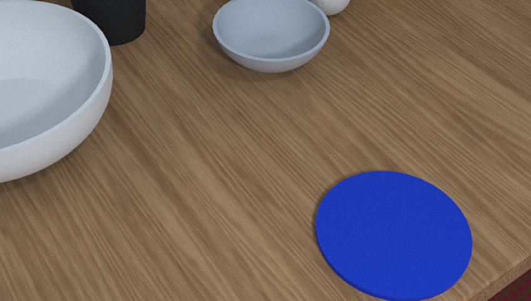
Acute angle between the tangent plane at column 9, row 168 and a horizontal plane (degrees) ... 79
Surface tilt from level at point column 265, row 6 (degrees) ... 63
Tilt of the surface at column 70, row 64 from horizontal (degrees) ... 43
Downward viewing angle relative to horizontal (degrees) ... 47
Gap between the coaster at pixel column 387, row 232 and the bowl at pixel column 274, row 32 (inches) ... 3.8
